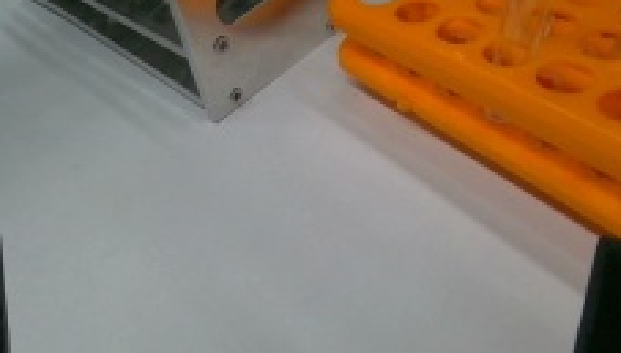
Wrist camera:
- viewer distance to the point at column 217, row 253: 9.7 in
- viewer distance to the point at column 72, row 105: 13.0 in
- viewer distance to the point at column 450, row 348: 8.0 in
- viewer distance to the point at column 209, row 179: 10.8 in
